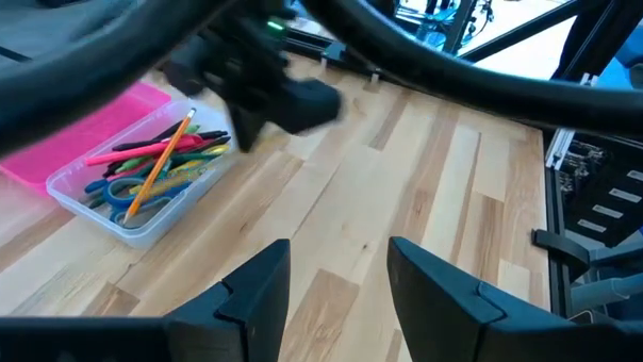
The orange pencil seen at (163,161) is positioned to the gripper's left.
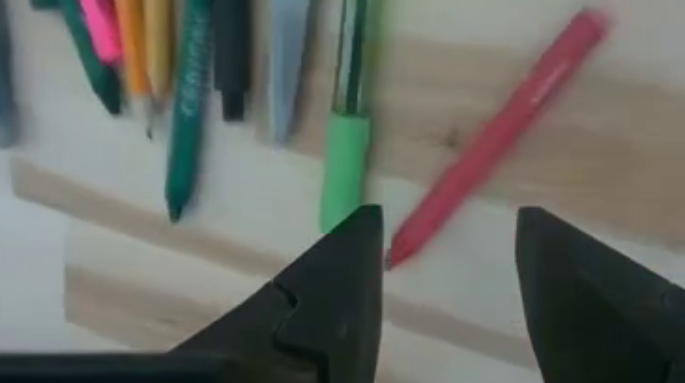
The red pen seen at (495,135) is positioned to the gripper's right.
